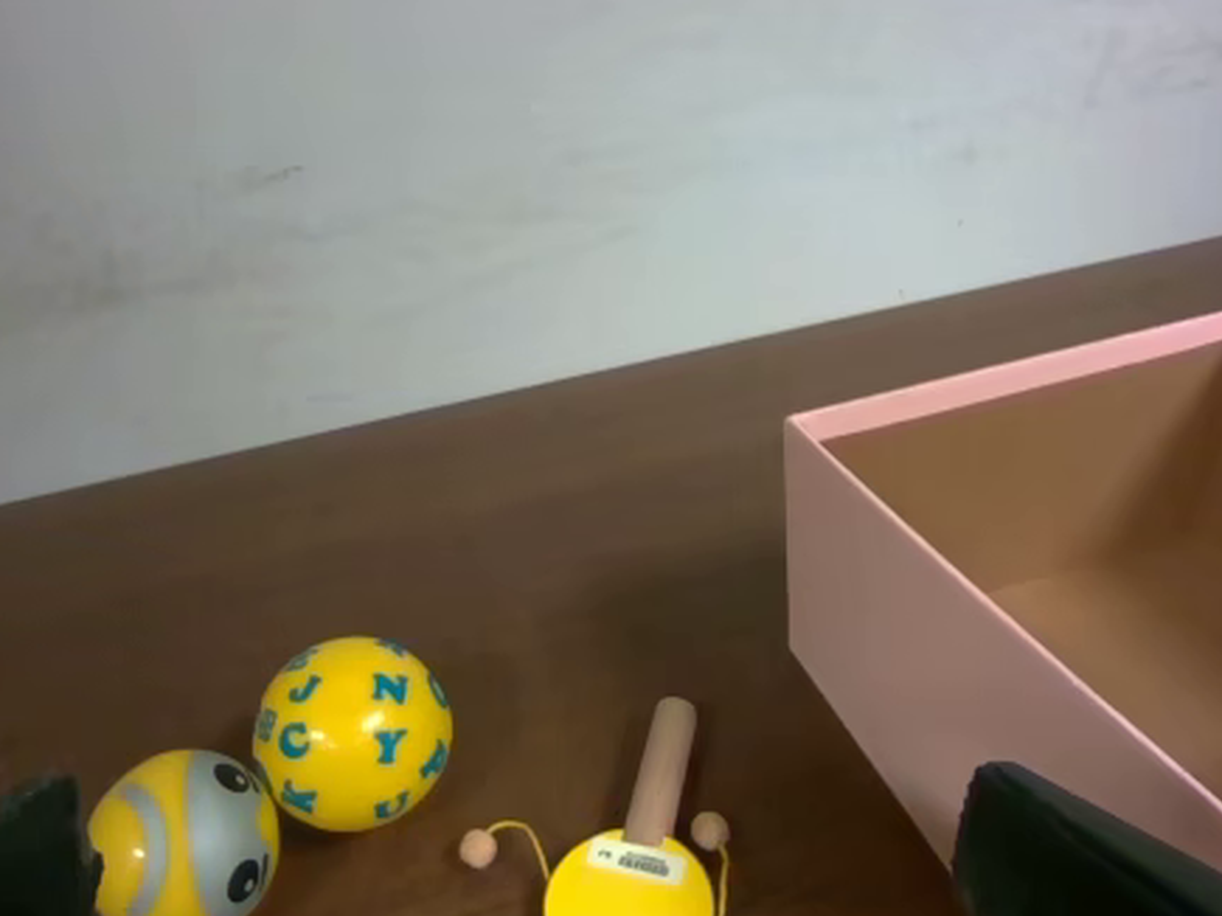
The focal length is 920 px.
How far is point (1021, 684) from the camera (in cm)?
21.1
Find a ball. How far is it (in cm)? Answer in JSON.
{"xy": [352, 717], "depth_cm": 28.2}
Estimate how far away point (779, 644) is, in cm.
36.6
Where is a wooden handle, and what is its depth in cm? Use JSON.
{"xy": [672, 729], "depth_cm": 31.3}
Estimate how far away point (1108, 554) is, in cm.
36.9
